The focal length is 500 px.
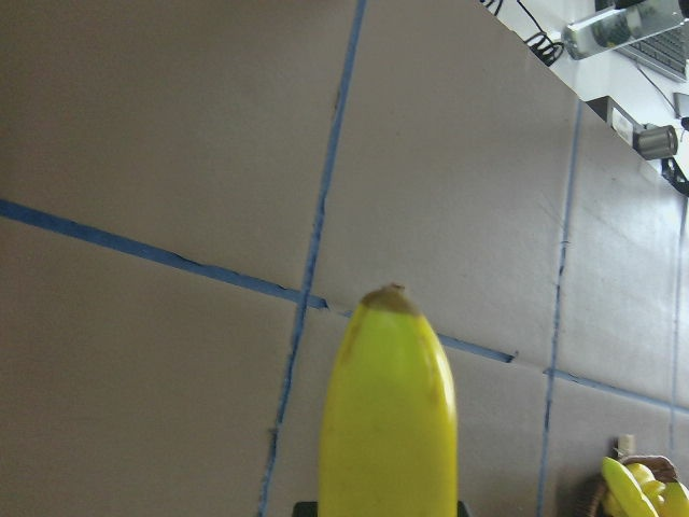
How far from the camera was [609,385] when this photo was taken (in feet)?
2.47

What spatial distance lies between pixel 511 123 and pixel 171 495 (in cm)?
54.4

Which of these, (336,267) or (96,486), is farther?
(336,267)

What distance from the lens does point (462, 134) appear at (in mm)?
562

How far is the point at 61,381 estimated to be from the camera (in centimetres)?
31.4

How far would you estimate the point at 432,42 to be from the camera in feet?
1.76

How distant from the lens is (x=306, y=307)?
42.7cm

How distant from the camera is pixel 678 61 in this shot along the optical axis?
4.082 feet

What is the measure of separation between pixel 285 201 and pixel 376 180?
0.10 metres

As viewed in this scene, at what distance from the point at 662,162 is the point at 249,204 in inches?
39.23

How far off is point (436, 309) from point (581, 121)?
16.28 inches

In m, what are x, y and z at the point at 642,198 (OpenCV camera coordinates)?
(0.509, -0.107, 0.857)

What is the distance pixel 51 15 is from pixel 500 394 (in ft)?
1.82

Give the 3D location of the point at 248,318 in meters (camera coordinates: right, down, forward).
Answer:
(-0.076, 0.045, 0.394)

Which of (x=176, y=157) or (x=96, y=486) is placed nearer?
(x=96, y=486)

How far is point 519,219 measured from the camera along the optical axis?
0.63m

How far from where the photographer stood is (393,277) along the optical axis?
0.49m

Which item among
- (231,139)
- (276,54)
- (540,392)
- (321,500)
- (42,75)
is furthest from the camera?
(540,392)

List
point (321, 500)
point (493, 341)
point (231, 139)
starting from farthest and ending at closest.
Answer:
point (493, 341) > point (231, 139) > point (321, 500)

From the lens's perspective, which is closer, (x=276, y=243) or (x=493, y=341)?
(x=276, y=243)

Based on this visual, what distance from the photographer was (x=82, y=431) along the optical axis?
12.60 inches

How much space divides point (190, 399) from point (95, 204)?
0.15 meters

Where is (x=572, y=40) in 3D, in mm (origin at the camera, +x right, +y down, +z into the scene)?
(410, -399, 902)
